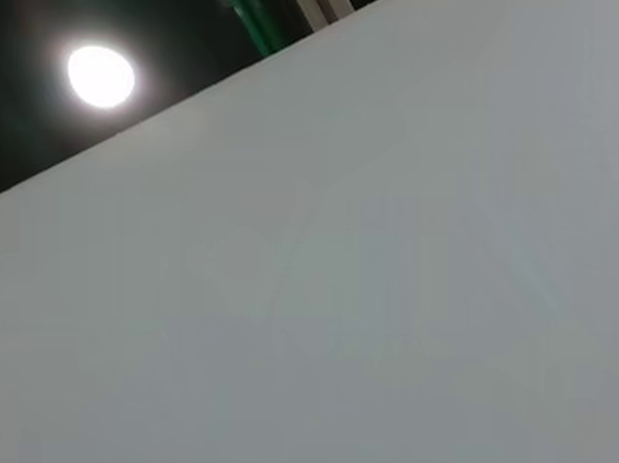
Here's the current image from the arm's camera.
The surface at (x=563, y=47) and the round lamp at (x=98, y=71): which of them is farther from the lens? round lamp at (x=98, y=71)
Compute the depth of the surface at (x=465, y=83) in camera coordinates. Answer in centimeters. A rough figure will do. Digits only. 103
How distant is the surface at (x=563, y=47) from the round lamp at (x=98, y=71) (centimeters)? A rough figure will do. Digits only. 280
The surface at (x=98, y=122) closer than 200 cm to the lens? no
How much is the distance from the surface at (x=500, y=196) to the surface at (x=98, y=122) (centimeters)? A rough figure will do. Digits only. 310
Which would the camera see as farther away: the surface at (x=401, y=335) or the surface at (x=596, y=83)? surface at (x=596, y=83)
